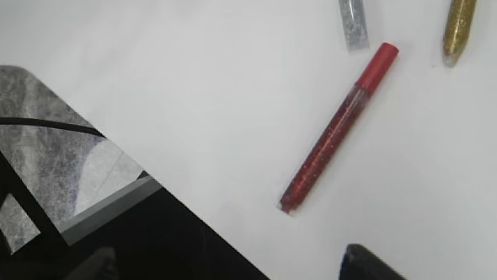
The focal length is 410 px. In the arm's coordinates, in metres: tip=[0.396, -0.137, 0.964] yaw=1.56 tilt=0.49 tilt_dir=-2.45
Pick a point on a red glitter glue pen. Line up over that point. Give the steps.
Red glitter glue pen: at (360, 94)
Where the gripper would land: (302, 194)
Gap right in the image ≈ 0.036 m
Gap up in the image ≈ 0.066 m
Image right, in the arm's axes = (cos(yaw), sin(yaw)) = (cos(1.56), sin(1.56)) = (0.011, 1.000)
Image up, in the arm's axes = (-sin(yaw), cos(yaw)) = (-1.000, 0.011)
Move = gap right × image right + gap up × image up = 0.036 × (0.011, 1.000) + 0.066 × (-1.000, 0.011) = (-0.066, 0.037) m
Goal = tip + move = (0.396, -0.137) + (-0.066, 0.037) = (0.330, -0.100) m
Distance to move = √((-0.066)² + 0.037²) = 0.076 m
Lined up already (within 0.02 m)? 0.076 ≥ 0.02, so no
